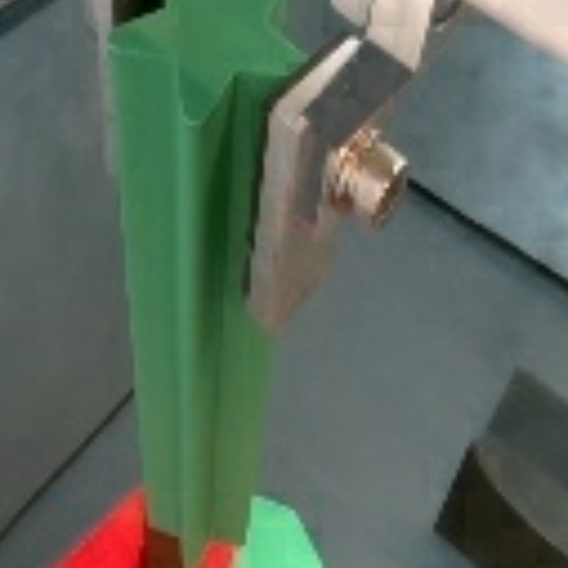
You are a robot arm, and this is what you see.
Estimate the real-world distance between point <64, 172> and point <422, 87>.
The distance is about 34.6 cm.

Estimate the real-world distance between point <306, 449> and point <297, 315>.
The distance is about 9.9 cm.

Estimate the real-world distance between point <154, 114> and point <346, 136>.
The distance is about 3.6 cm.

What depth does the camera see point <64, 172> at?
Around 48.2 cm.

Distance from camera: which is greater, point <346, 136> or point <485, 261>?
I think point <485, 261>.

